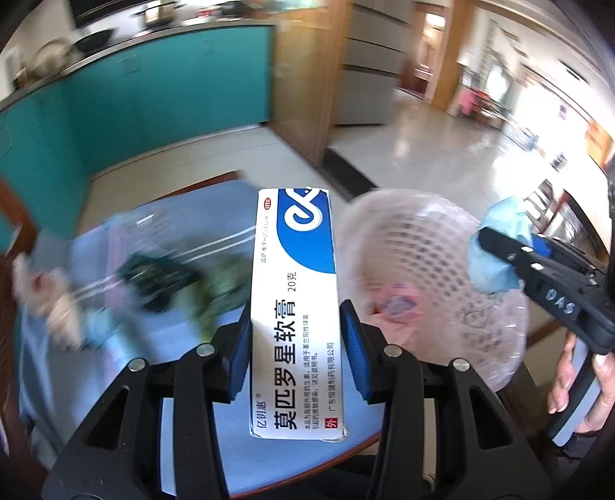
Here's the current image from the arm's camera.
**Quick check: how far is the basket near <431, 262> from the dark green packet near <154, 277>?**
~16.1 inches

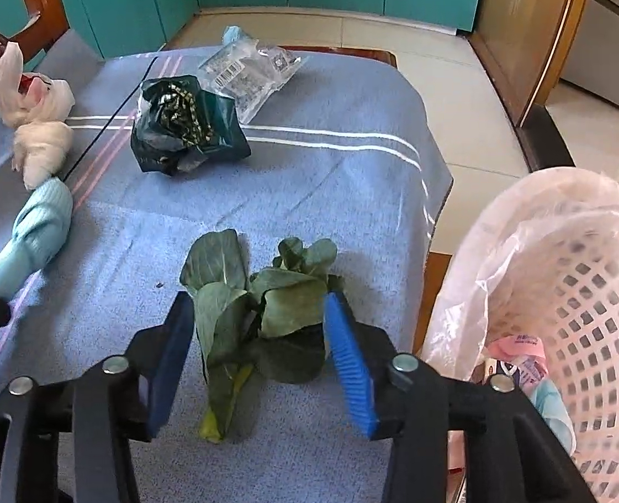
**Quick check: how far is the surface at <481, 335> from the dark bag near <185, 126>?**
~7.6 inches

